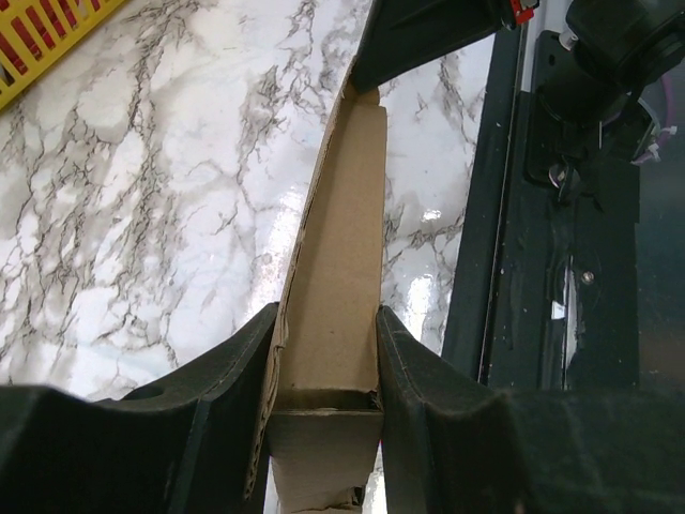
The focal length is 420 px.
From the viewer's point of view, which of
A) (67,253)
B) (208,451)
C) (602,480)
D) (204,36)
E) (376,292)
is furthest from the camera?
(204,36)

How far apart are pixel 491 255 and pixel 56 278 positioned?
13.64 inches

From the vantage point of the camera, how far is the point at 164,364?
0.30 m

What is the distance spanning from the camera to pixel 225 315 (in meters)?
0.31

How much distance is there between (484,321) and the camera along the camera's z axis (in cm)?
34.0

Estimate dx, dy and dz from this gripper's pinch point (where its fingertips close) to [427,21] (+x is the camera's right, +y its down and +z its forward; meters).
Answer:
(0.048, -0.140, 0.060)

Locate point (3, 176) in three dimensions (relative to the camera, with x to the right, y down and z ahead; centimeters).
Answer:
(-27.3, -6.9, 33.1)

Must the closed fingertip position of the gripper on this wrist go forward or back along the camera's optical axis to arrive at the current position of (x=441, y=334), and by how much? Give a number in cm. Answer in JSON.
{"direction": "forward", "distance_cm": 17.9}

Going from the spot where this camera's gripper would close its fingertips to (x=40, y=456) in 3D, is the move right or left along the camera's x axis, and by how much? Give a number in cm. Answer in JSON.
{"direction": "left", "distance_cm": 2.0}

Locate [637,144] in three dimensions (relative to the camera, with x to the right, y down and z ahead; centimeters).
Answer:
(29.5, -11.9, 41.9)

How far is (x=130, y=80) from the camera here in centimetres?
37.8

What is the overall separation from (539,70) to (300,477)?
1.508ft

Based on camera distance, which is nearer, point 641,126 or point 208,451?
point 208,451

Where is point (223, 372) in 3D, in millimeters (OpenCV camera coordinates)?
(-25, 23, 87)

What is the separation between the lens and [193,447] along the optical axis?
61 mm

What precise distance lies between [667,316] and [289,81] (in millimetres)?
398

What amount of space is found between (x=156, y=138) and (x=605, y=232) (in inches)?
16.04

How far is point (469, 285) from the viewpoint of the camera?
349mm

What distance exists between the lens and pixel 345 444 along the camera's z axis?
0.393 feet

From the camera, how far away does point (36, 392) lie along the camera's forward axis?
3.6 cm

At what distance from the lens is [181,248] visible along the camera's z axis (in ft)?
1.08

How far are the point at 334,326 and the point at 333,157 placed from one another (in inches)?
3.84

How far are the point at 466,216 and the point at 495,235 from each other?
30 millimetres

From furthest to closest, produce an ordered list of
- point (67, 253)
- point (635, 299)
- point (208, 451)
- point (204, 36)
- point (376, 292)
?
point (204, 36)
point (635, 299)
point (67, 253)
point (376, 292)
point (208, 451)

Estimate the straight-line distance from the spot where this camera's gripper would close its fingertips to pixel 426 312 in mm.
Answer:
199

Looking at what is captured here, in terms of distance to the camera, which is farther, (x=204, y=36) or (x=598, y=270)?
(x=204, y=36)

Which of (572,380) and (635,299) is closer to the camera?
(572,380)
